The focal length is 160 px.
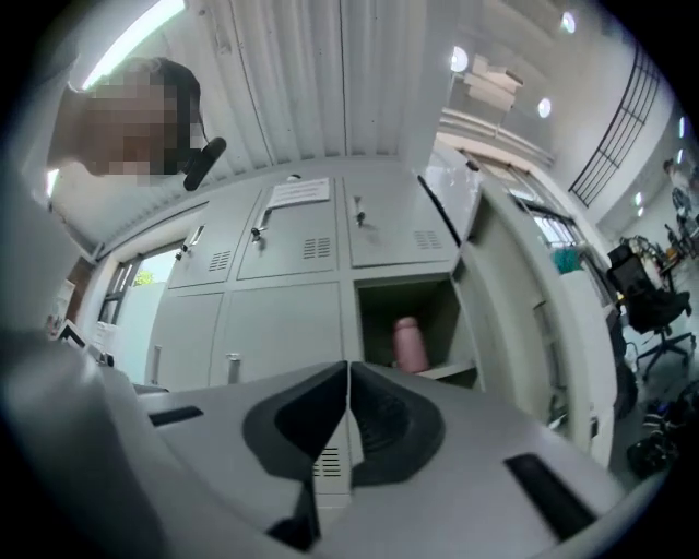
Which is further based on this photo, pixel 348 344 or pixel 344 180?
pixel 344 180

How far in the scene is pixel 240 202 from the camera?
1.737ft

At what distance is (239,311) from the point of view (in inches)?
12.83

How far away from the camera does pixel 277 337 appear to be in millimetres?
300

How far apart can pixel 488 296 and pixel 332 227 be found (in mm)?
386

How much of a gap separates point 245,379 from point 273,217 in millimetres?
444

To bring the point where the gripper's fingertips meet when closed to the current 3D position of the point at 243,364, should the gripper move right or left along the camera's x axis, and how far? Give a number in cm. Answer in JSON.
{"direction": "left", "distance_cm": 21.1}

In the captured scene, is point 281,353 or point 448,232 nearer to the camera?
point 281,353

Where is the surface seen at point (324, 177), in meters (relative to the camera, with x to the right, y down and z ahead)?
(-0.105, -0.399, 0.574)

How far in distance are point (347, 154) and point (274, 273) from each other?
1584mm

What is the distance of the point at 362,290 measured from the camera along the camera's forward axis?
385 millimetres

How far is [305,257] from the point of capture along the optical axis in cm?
39.2

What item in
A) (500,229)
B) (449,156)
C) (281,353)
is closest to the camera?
(500,229)

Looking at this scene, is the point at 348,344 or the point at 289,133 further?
the point at 289,133

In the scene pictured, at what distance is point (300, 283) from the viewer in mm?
358

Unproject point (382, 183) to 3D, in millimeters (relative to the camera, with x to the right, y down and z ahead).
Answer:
(111, -347, 539)

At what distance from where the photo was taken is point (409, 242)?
404 mm

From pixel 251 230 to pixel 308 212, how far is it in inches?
6.88

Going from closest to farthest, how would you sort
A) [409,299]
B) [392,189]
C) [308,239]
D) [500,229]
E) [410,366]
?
[500,229] < [410,366] < [308,239] < [409,299] < [392,189]

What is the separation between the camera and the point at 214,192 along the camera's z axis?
49.76 inches

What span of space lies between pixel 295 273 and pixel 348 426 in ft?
1.072

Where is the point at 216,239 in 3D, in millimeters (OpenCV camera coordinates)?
(-440, -132, 441)

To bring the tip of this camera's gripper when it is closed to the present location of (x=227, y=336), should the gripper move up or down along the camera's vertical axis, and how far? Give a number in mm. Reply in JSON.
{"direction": "down", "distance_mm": 70}

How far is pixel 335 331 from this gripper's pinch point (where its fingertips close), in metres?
0.206

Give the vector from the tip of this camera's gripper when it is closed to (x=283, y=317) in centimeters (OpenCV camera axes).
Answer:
(-13.4, 2.4, 21.4)

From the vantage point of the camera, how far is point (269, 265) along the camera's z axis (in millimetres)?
383

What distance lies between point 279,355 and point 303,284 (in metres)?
0.156
